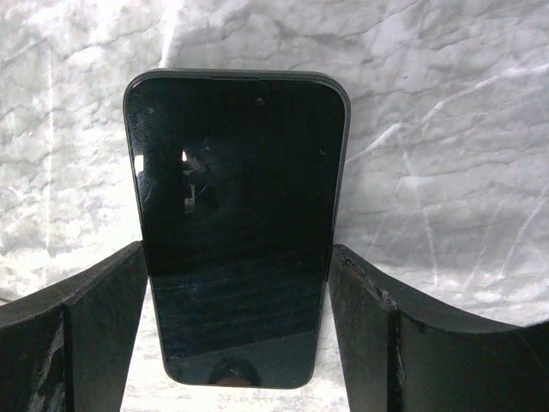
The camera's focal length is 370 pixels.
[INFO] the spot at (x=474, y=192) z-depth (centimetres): 13.6
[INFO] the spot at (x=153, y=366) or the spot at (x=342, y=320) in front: spot at (x=342, y=320)
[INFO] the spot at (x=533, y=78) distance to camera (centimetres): 11.8
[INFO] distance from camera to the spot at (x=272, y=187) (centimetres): 12.6
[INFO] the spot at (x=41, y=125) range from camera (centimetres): 14.4
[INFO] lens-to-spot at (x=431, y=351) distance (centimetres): 6.5
